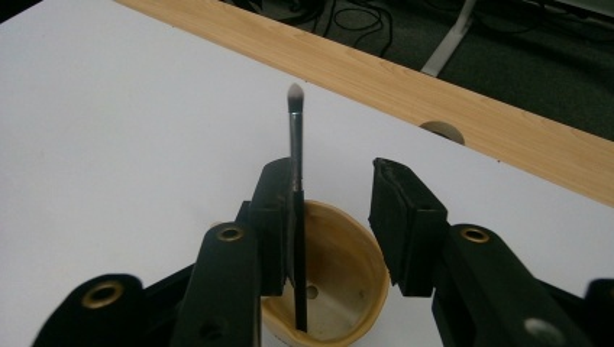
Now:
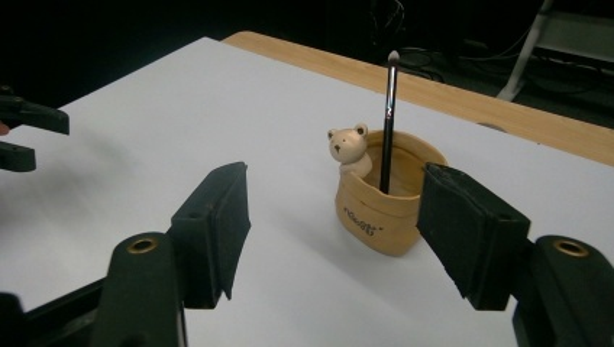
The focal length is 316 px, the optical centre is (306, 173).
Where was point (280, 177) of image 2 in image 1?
[175, 229]
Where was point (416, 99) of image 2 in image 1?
[357, 85]
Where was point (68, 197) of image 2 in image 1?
out of view
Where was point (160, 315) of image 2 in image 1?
on the gripper
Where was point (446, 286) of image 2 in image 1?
out of view
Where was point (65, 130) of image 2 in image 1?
out of view
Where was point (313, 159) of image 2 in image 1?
[221, 196]
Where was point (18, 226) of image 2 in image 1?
out of view
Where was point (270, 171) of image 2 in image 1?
[161, 219]
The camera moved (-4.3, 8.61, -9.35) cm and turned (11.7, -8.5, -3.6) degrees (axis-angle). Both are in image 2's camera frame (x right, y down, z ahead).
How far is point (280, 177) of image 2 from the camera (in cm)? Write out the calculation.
Match in image 1: (175, 229)
Lens distortion: small
Corrected for the turn = (175, 229) rotated by (-11.7, 8.5, 3.6) degrees = (216, 287)
Disparity in y = 287 - 177 = 110 px
Pixels from centre = 287 - 173 = 114 px
Depth = (focal length · move down - pixels from centre · move ahead) / disparity = (316 · 8.61 - 114 · (-9.35)) / 110 = (2720.76 - (-1065.9)) / 110 = 3786.66 / 110 = 34.4 cm
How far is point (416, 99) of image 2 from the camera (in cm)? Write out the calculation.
Match in image 1: (357, 85)
Lens distortion: small
Corrected for the turn = (357, 85) rotated by (-11.7, 8.5, 3.6) degrees = (408, 155)
Disparity in y = 155 - 99 = 56 px
Pixels from centre = 155 - 173 = -18 px
Depth = (focal length · move down - pixels from centre · move ahead) / disparity = (316 · 8.61 - (-18) · (-9.35)) / 56 = (2720.76 - 168.3) / 56 = 2552.46 / 56 = 45.6 cm
